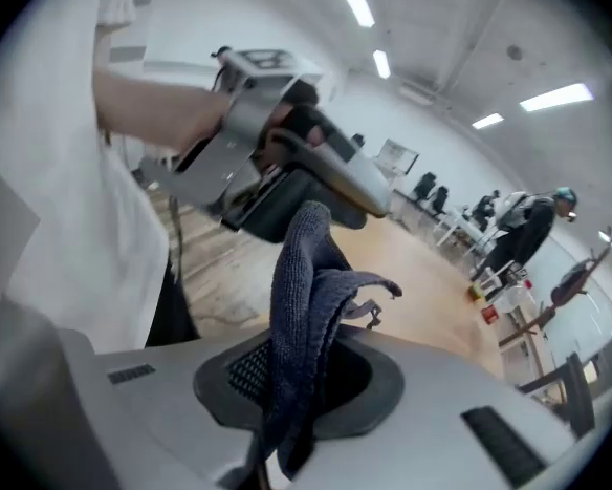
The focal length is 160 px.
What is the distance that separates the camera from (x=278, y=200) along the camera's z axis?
13.6cm

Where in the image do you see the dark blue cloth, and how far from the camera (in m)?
[302,314], 0.076 m

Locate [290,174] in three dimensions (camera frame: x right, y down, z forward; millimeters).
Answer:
(-12, -59, 127)

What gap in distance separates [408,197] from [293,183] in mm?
5805

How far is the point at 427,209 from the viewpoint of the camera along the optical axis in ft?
14.351

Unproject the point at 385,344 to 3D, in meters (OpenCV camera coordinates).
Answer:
(0.040, 0.050, 0.068)

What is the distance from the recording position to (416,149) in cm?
379.0

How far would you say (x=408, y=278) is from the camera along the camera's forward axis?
1.298 ft

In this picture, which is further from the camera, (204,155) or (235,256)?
(235,256)

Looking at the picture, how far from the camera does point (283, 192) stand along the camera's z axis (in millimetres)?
135

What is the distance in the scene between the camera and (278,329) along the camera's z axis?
74 mm

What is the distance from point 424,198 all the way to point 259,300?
5.521 meters

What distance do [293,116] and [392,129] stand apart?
5681 millimetres

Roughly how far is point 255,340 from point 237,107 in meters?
0.131

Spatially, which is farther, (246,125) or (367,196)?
(367,196)

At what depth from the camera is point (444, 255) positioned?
279.4 cm

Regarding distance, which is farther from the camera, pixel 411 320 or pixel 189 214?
pixel 189 214

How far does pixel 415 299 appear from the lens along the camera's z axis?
34.5cm
